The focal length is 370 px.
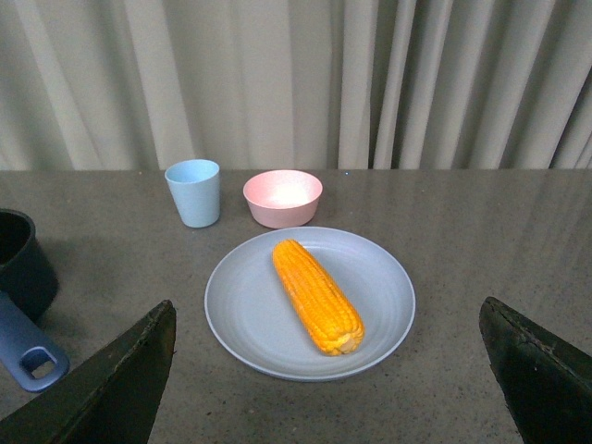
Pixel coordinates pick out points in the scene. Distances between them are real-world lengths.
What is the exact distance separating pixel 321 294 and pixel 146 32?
509mm

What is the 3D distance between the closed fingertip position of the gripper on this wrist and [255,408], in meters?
0.264

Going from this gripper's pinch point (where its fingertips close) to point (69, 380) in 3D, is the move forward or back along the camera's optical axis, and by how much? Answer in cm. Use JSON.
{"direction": "back", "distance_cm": 3.2}

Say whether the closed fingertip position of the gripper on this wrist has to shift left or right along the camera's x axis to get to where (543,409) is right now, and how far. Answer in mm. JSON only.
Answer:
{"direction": "right", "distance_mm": 45}

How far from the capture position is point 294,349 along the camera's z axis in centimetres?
36.6

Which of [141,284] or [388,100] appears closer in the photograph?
[141,284]

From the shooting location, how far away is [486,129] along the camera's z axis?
69.5 cm

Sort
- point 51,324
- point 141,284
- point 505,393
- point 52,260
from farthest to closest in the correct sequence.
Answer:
point 52,260, point 141,284, point 51,324, point 505,393

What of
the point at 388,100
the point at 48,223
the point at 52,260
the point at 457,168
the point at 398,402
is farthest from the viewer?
the point at 457,168

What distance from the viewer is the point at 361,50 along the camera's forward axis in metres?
0.588

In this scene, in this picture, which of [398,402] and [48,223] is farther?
[48,223]

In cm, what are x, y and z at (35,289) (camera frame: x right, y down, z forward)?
(-28.9, 7.1, 40.5)

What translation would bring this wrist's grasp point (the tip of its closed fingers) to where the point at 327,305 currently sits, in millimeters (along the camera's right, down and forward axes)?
(23, 55, 257)

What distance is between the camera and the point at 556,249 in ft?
1.683

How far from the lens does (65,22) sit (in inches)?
22.86

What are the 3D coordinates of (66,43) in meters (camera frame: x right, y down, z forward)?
(-0.378, -0.300, 0.598)

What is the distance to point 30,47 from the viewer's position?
2.026 ft

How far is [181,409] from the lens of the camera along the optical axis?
0.322m

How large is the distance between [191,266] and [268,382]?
203mm

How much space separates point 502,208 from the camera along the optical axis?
0.605 metres

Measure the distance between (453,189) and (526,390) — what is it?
638 millimetres

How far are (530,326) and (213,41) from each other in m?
0.667

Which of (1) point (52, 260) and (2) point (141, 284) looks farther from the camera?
(1) point (52, 260)

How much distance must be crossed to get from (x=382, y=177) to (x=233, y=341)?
1.523 ft

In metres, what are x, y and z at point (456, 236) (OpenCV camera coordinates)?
(0.235, 0.015, 0.538)

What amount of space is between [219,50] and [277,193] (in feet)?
0.888

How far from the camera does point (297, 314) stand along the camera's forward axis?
40.2 centimetres
